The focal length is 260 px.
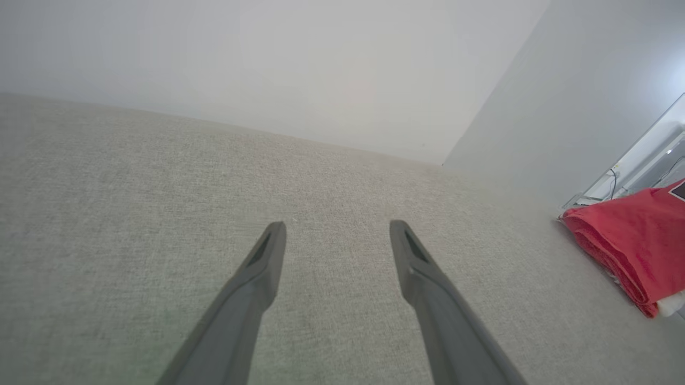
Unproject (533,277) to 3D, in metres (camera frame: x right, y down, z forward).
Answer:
(0.202, 0.079, 0.274)

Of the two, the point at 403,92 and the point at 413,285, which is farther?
the point at 403,92

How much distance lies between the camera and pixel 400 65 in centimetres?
53.9

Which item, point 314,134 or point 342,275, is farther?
point 314,134

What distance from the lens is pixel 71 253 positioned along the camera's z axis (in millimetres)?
138

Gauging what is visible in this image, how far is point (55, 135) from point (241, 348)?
0.899ft

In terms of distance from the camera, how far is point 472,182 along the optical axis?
1.440 feet

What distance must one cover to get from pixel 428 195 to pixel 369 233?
0.440ft

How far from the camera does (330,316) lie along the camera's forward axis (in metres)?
0.164

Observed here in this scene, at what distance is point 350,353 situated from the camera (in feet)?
0.498

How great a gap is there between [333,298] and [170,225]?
0.119 metres

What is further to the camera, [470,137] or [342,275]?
[470,137]

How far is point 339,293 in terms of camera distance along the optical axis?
0.178 meters

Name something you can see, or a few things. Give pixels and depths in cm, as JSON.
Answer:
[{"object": "garment", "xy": [631, 240], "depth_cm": 36.5}]

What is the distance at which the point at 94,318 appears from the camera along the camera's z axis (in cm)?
12.1

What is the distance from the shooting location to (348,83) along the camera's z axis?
531 millimetres

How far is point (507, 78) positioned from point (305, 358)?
0.777 m

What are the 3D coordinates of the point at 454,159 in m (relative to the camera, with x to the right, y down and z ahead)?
(0.331, -0.134, 0.783)
